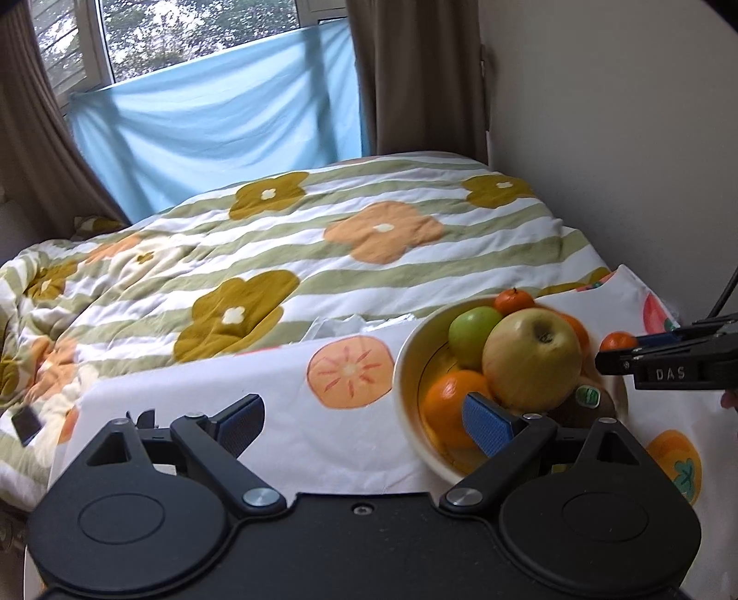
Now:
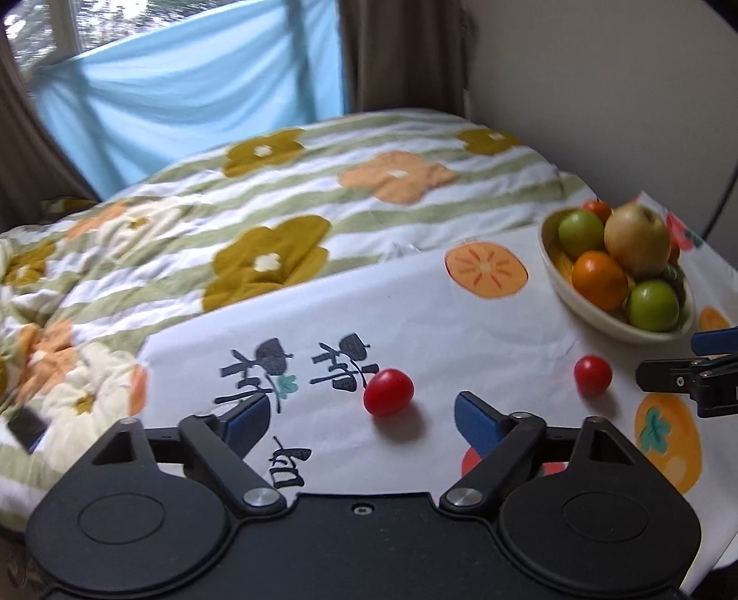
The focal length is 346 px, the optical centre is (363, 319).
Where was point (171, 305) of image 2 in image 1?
[152, 343]
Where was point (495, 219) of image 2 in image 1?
[469, 285]
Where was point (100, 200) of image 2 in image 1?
[128, 223]
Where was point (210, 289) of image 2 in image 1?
[184, 333]
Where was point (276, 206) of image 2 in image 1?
[258, 257]
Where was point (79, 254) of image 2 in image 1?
[92, 279]
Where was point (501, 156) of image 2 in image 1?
[501, 208]
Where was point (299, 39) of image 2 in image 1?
[318, 77]
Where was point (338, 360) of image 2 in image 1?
hidden
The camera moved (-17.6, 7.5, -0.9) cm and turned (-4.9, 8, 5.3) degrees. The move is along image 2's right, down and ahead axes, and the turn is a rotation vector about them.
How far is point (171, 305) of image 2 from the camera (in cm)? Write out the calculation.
Match in image 1: (152, 343)
Lens distortion: too large to triangulate
Depth by eye ≈ 60.9 cm
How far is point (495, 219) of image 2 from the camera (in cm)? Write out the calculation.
Match in image 1: (469, 285)
Lens distortion: too large to triangulate
Depth by eye ≈ 67.7 cm
